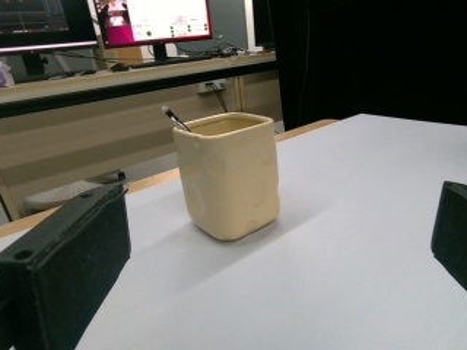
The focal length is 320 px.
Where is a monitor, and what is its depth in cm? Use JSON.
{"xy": [139, 22], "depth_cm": 166.6}
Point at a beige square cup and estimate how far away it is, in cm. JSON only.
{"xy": [226, 152], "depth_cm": 27.5}
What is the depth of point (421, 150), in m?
0.489
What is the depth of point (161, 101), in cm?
152.6
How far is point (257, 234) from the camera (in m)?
0.324
